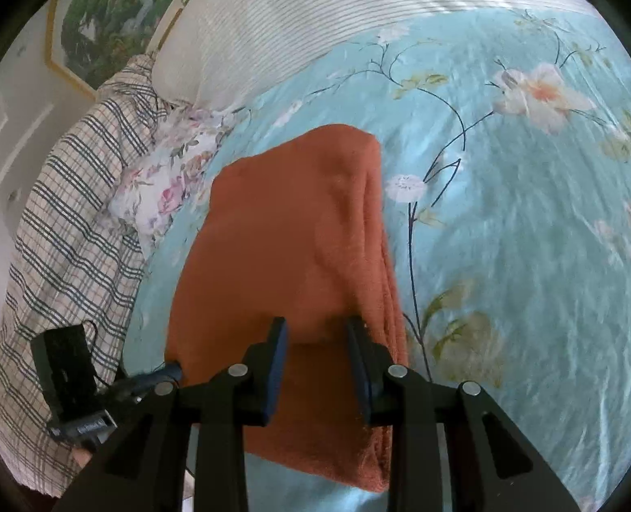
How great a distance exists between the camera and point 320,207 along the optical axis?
0.520 ft

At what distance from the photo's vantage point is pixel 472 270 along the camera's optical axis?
11.5cm

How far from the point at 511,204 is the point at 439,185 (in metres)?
0.056

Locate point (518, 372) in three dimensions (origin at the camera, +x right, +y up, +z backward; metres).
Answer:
(0.087, -0.050, -0.072)

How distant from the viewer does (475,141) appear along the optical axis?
15.5cm

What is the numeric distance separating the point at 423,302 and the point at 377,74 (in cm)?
29.8

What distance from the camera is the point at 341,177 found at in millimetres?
163

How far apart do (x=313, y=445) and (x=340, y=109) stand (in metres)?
0.336

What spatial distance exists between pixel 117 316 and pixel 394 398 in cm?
62.0

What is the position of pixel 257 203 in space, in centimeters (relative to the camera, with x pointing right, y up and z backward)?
(-5.2, 4.7, -21.7)

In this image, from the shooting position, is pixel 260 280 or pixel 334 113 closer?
pixel 260 280

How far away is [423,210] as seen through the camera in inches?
6.14

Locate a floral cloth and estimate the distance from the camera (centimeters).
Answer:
[168,183], 53.3 centimeters

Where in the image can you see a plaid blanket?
[75, 204]

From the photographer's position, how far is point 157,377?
18.3 centimetres

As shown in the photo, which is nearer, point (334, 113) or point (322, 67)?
point (334, 113)

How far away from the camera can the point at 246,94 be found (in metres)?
0.511

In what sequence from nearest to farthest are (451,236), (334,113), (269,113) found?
(451,236) < (334,113) < (269,113)

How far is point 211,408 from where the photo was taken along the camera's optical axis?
59mm
